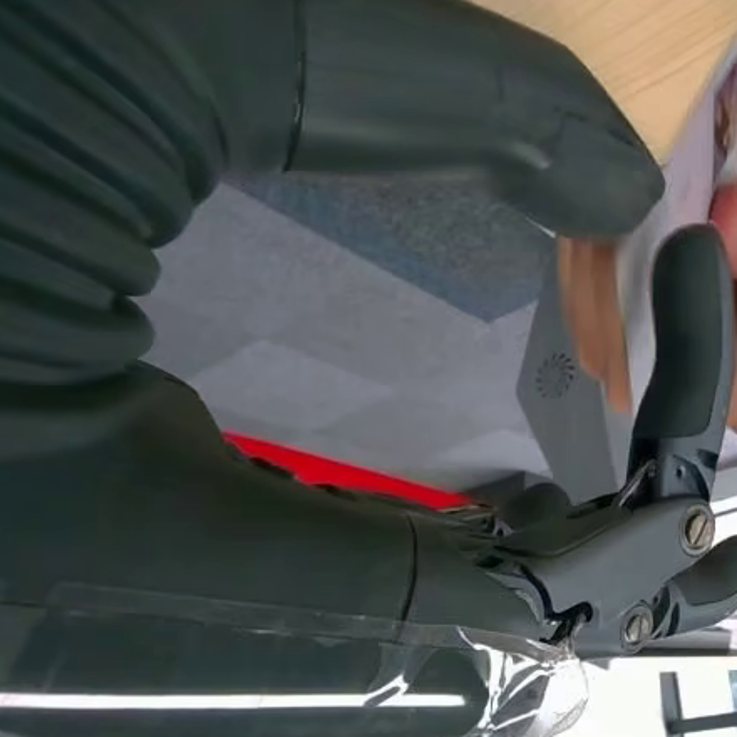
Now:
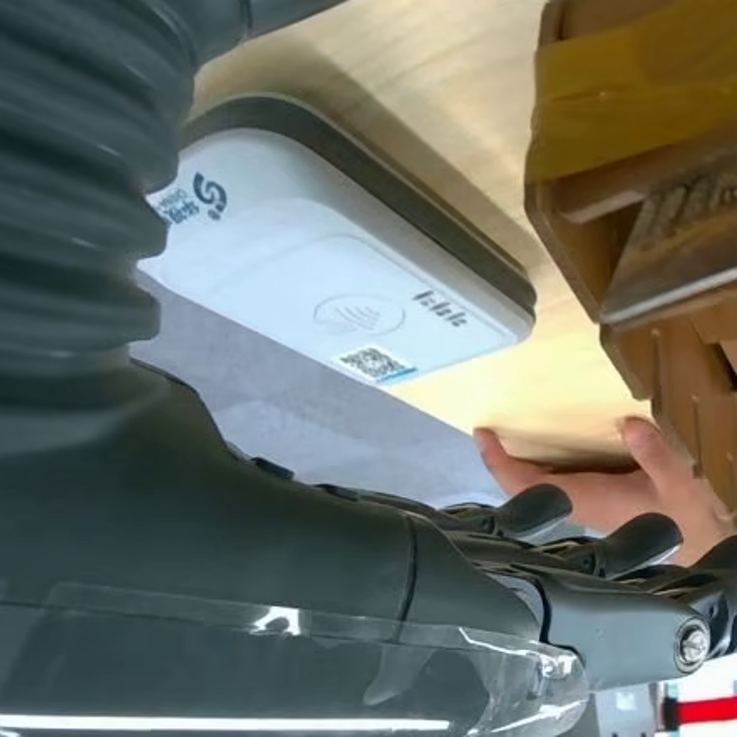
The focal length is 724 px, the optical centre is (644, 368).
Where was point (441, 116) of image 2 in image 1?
out of view
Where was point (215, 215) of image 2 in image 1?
out of view
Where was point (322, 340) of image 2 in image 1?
out of view
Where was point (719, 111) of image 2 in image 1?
out of view
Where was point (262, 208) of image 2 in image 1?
out of view
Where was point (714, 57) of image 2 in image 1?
out of view
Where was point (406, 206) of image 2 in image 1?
out of view
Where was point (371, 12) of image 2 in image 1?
out of view
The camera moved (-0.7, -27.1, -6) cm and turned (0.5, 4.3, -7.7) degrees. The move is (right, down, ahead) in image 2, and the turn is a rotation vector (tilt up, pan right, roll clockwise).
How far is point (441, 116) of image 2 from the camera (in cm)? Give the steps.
Same point in image 1: out of view, so can't triangulate
Depth ≈ 22.1 cm
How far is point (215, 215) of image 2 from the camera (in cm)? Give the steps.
Same point in image 1: out of view, so can't triangulate
Depth ≈ 21.2 cm
